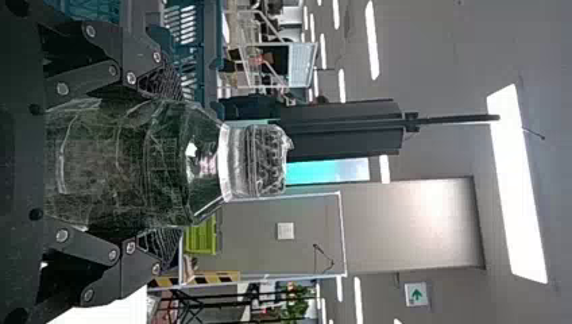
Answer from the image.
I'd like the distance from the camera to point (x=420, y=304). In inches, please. 118.6
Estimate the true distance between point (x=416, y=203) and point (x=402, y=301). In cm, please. 160.3
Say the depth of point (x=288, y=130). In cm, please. 160.6
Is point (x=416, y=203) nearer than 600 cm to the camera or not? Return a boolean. true
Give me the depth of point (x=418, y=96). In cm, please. 321.0
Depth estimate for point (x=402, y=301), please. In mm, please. 3272
